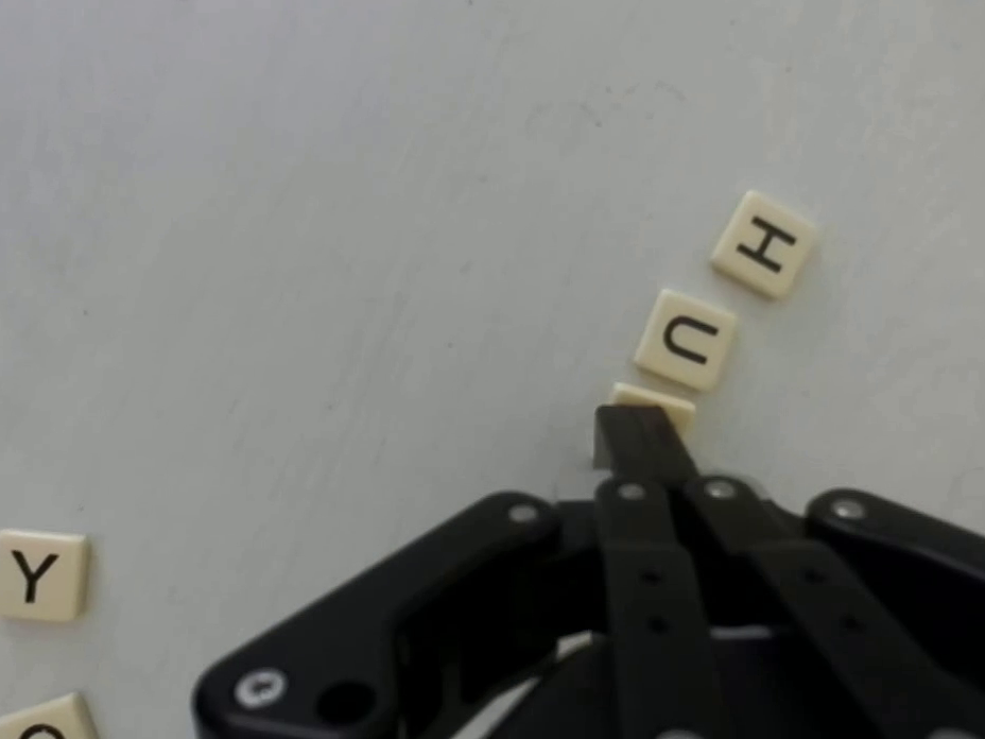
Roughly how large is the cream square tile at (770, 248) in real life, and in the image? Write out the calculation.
True size ≈ 1.9 cm
Endpoints: (728, 226), (802, 266)
Size in the image = sqrt((802 - 728)^2 + (266 - 226)^2) = 84 px
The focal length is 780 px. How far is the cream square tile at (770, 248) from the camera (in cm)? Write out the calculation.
Distance = focal length * true size / size in the image = 780 * 1.9 / 84 = 17.6 cm
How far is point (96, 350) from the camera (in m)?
0.173
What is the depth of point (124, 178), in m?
0.173
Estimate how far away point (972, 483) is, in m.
0.184
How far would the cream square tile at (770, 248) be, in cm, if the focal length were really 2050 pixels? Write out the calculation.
Distance = focal length * true size / size in the image = 2050 * 1.9 / 84 = 46.4 cm
